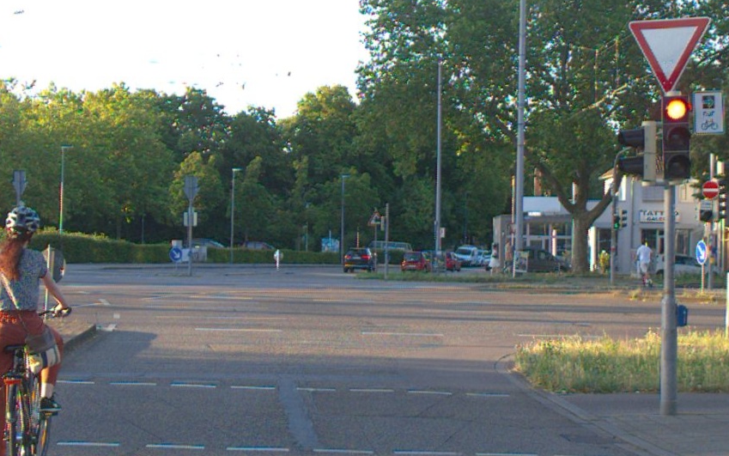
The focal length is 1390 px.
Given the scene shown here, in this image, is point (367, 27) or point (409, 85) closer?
point (409, 85)

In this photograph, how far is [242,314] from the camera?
2868 cm

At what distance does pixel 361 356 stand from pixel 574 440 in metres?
7.98

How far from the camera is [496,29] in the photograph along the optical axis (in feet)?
221

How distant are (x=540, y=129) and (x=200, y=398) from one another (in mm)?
50614

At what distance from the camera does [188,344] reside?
21.5 metres

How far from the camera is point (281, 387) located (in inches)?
624

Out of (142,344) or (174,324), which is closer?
(142,344)

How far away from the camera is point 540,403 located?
50.2 feet

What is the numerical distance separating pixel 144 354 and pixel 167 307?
11078mm

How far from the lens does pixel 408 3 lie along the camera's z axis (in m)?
66.7

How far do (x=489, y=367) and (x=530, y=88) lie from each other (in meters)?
48.0

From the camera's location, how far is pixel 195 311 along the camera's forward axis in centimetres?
2936

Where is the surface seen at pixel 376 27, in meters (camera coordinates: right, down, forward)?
(0.56, -9.49, 68.90)

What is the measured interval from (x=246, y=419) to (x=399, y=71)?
54.5 metres

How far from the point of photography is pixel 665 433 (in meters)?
12.9

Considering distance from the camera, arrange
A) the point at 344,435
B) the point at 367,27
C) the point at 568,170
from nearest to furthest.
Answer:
the point at 344,435 → the point at 568,170 → the point at 367,27

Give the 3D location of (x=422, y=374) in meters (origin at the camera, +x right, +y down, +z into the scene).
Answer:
(0.76, 1.81, 17.97)

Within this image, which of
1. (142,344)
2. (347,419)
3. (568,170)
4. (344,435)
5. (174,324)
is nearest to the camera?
(344,435)

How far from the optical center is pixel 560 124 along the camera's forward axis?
66.0 m

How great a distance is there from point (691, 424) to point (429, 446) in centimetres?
314

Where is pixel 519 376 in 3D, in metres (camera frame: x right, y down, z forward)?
(2.02, 1.85, 18.18)

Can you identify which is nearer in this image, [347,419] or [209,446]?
[209,446]
